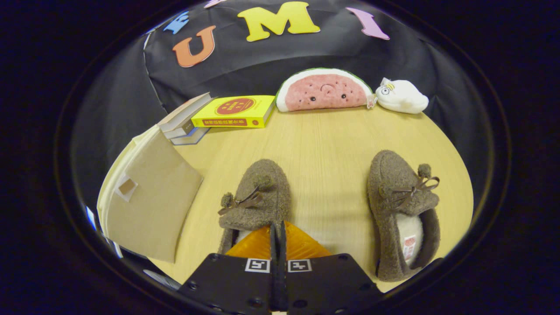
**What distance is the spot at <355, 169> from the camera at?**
9.3 inches

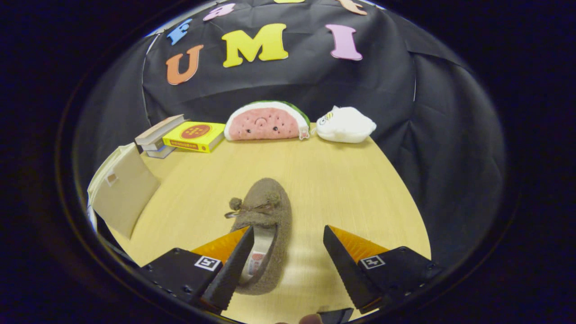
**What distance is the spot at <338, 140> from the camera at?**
18.3 inches

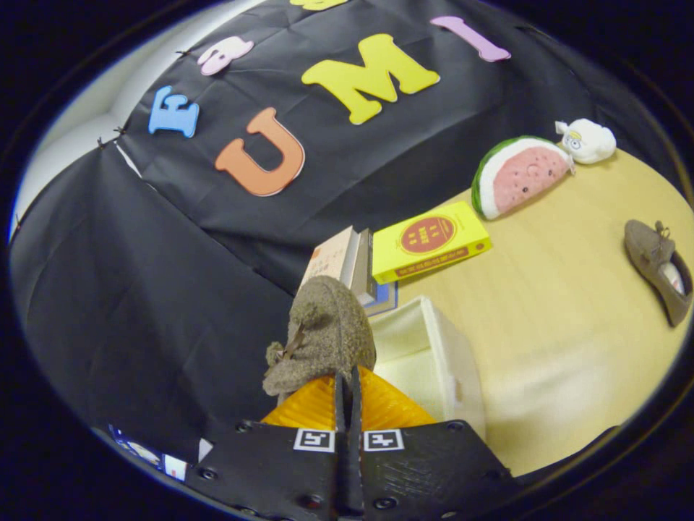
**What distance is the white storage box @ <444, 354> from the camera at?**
7.5 inches

